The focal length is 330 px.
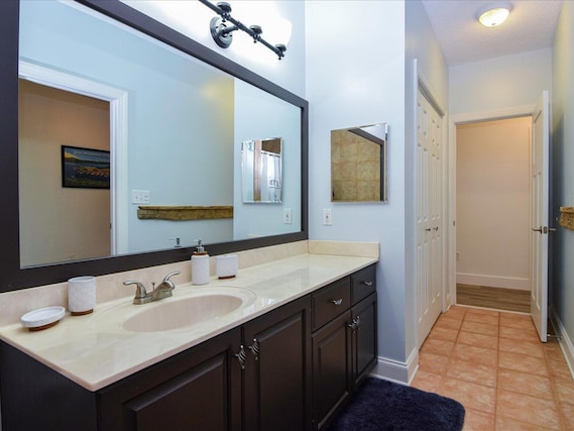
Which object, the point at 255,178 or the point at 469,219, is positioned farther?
the point at 469,219

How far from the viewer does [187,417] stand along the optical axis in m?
0.88

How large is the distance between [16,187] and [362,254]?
1.77m

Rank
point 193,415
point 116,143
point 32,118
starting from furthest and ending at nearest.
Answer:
point 116,143, point 32,118, point 193,415

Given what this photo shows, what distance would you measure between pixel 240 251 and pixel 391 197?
3.24ft

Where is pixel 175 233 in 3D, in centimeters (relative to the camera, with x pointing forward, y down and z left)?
(153, 8, 51)

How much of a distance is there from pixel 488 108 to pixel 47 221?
388 cm

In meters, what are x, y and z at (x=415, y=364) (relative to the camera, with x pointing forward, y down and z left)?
(2.22, 1.00, -0.86)

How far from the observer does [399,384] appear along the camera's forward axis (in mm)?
2048

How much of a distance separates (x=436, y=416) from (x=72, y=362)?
1746mm

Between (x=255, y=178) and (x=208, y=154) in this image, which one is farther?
(x=255, y=178)

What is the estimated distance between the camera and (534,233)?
3077 millimetres

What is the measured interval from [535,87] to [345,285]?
314 centimetres

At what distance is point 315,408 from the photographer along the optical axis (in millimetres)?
1477

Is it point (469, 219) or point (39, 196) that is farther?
point (469, 219)

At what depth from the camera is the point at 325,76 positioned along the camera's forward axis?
7.60 ft

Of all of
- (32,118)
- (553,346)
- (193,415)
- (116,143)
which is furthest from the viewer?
(553,346)

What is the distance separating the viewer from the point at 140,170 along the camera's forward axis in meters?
1.42

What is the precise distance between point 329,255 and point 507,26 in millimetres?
2564

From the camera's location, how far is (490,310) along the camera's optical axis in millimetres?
3451

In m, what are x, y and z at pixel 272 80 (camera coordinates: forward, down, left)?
(2.11, -0.86, 0.09)

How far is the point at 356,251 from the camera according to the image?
219 centimetres

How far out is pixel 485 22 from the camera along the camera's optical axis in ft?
8.80
